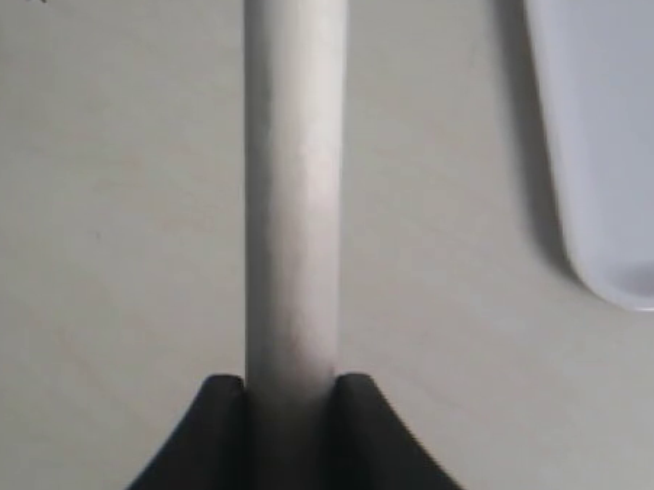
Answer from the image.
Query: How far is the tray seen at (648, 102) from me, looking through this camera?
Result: 30.1 centimetres.
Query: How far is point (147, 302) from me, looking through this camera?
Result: 29.6 centimetres.
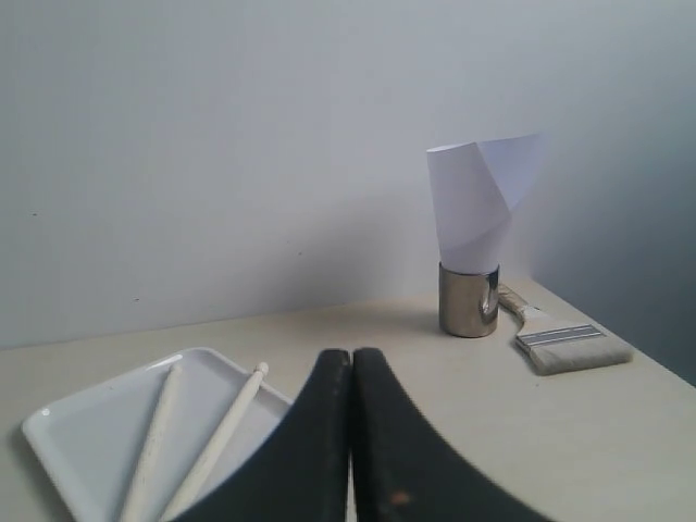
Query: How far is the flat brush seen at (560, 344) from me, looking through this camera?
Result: 57.6 centimetres.
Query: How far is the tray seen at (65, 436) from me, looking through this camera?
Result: 49.0 centimetres.
